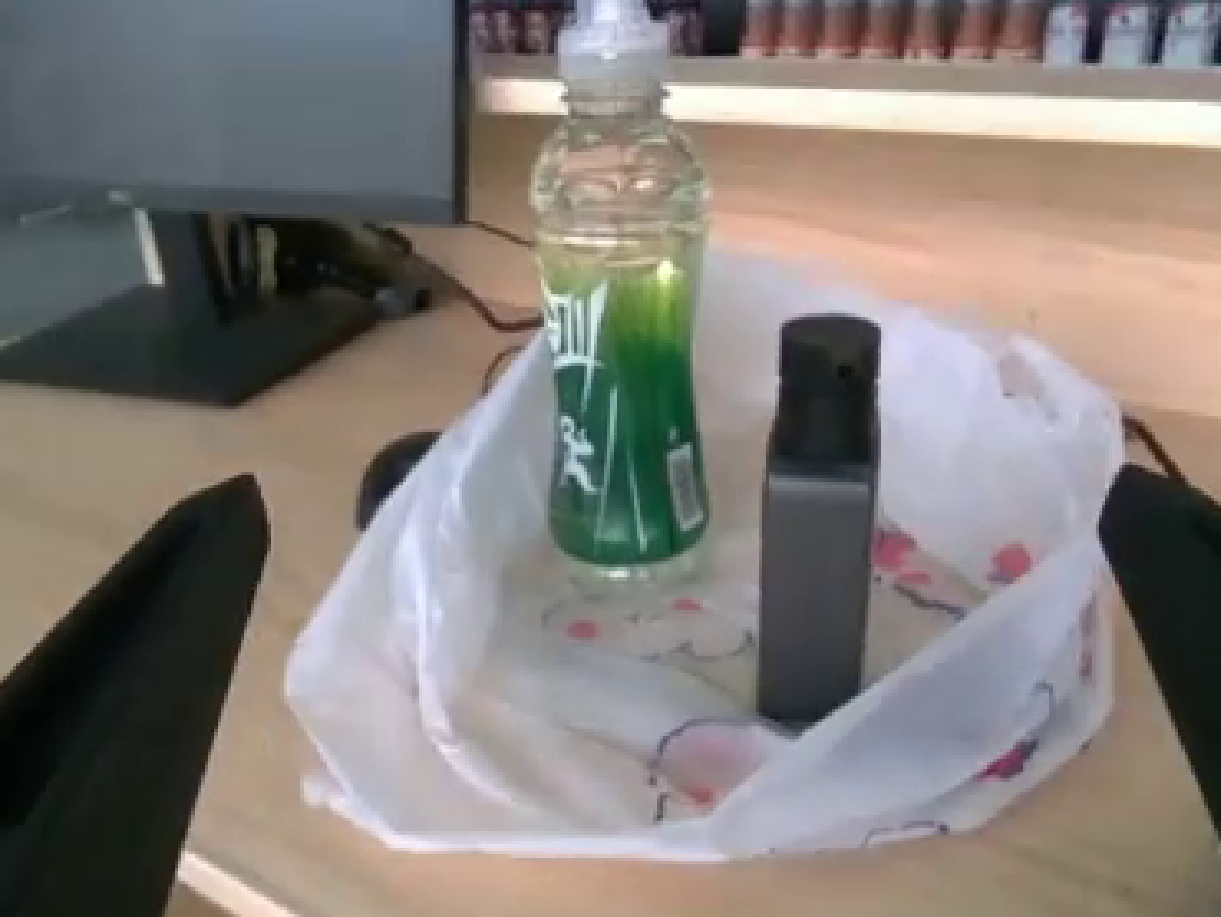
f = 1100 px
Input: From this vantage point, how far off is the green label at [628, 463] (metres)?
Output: I'd estimate 0.44 m.
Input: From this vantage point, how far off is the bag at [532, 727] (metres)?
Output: I'd estimate 0.37 m.
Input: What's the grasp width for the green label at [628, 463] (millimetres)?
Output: About 54 mm, judging by the image.
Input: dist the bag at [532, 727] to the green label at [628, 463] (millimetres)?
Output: Just about 122 mm.
